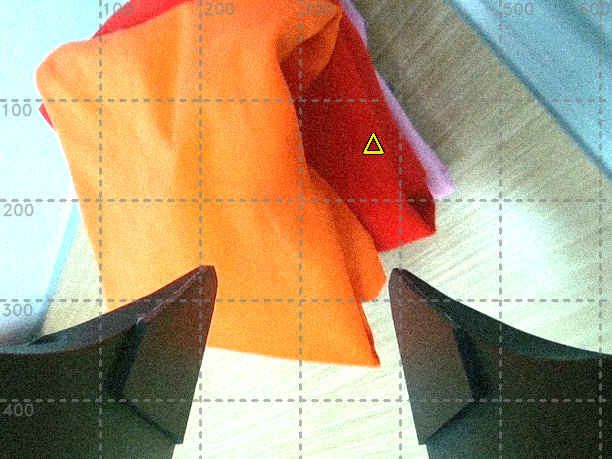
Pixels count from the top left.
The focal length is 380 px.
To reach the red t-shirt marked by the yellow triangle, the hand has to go right.
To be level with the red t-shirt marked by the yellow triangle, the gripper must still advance 68 mm.
